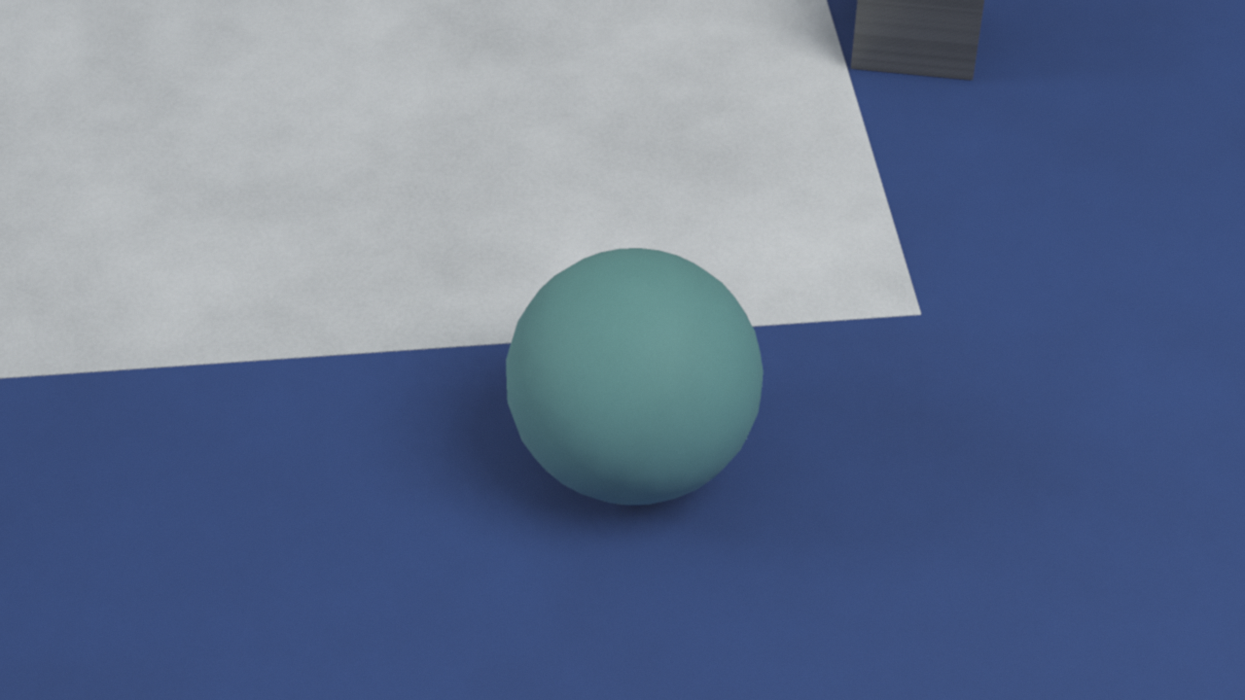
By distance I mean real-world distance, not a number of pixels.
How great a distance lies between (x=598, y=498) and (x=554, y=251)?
98 millimetres

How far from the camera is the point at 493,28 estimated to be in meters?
0.66

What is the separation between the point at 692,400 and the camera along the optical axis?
19.51 inches

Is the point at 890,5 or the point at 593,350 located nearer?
the point at 593,350

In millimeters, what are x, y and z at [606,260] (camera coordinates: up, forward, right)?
(20, 510, -3)

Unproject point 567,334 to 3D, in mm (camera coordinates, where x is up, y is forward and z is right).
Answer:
(3, 498, -12)

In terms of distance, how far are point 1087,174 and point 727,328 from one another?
0.518 ft

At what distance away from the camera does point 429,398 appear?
1.821 ft

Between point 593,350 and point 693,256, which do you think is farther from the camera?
point 693,256

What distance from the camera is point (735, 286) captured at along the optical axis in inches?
23.01

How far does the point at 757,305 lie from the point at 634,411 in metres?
0.10

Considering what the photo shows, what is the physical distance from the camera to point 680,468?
1.648 ft

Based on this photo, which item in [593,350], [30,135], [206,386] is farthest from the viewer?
[30,135]

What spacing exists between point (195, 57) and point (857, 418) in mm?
221

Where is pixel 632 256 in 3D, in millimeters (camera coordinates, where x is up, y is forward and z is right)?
(20, 510, 2)

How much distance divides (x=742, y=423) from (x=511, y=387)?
51 millimetres

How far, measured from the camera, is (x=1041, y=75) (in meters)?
0.65

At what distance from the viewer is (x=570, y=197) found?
60.8 centimetres

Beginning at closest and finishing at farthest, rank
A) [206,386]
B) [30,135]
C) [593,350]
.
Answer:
[593,350]
[206,386]
[30,135]

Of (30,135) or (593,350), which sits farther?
(30,135)

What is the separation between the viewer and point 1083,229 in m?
0.60

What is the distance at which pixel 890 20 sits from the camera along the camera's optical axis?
636 mm

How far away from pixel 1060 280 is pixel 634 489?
5.63 inches
